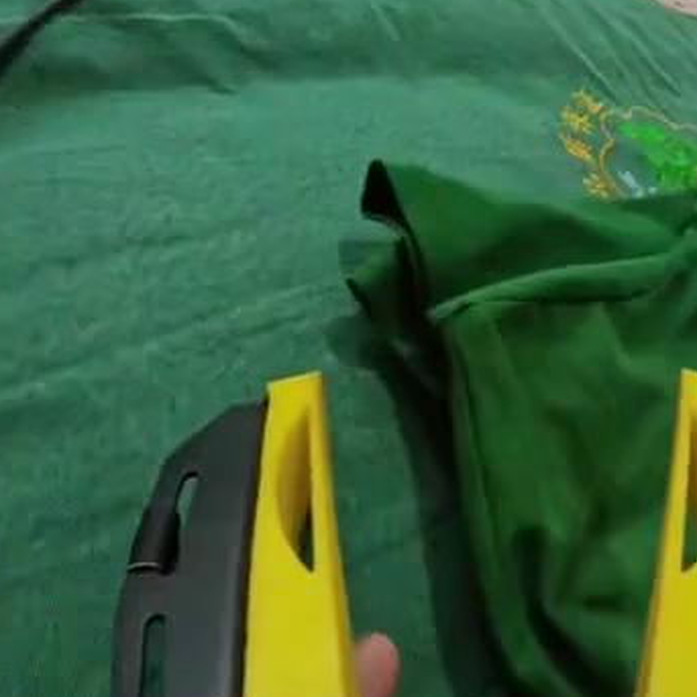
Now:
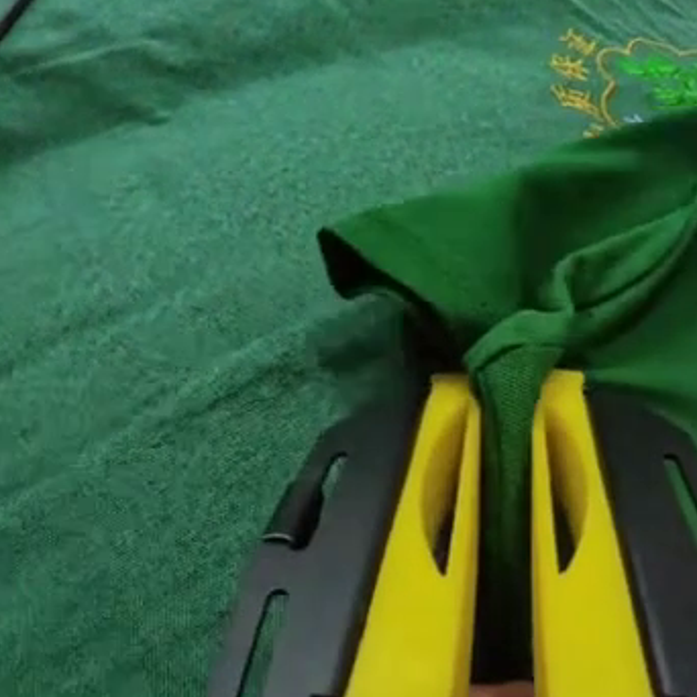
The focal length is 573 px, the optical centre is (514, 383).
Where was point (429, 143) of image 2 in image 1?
[455, 161]
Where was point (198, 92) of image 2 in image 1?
[263, 74]
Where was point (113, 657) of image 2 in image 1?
[129, 529]
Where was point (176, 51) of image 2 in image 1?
[249, 34]
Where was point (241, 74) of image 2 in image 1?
[303, 67]
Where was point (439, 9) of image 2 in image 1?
[475, 49]
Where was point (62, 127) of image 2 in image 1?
[140, 73]
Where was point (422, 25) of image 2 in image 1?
[459, 60]
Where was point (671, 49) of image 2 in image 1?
[665, 122]
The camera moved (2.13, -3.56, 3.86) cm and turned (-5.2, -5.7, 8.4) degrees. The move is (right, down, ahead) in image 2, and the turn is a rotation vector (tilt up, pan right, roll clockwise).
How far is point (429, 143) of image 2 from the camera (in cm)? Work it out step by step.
Same point in image 1: (455, 161)
Lens distortion: too large to triangulate
Depth ≈ 30.1 cm
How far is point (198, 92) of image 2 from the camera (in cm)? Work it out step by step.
Same point in image 1: (263, 74)
Lens distortion: too large to triangulate
Depth ≈ 26.1 cm
